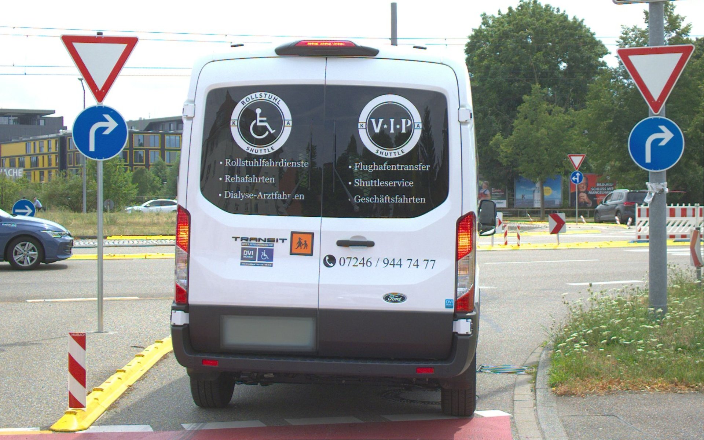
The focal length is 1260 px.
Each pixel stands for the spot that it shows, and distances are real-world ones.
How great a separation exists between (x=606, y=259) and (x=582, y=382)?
17615 mm

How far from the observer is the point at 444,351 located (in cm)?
771

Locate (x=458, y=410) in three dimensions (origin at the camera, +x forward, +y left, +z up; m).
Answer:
(8.41, -0.73, -1.30)

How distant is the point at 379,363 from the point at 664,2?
24.3 feet

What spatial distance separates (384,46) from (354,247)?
1.28 metres

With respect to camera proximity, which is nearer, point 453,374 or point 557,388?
point 453,374

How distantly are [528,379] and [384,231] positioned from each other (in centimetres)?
372

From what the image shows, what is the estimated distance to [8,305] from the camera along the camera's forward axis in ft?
54.5

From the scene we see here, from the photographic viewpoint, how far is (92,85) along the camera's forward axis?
625 inches

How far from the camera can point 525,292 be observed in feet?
63.2

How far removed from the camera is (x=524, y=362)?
11.9m

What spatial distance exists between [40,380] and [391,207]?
4008 millimetres

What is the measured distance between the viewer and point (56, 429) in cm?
815

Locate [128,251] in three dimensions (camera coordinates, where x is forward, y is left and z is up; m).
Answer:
(28.19, 4.96, -0.80)

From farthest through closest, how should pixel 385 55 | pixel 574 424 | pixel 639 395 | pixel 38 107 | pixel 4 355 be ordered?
pixel 38 107 → pixel 4 355 → pixel 639 395 → pixel 574 424 → pixel 385 55

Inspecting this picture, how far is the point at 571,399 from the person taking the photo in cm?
965

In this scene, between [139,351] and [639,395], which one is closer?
[639,395]

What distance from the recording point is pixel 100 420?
8.35 metres

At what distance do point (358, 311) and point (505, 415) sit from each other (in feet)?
6.52

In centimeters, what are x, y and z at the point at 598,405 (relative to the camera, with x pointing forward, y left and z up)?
(938, -186, -141)

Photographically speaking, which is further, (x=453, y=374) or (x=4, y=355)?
(x=4, y=355)

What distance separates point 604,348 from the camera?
11.4m

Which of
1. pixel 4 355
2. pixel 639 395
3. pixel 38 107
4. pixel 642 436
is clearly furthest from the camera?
pixel 38 107
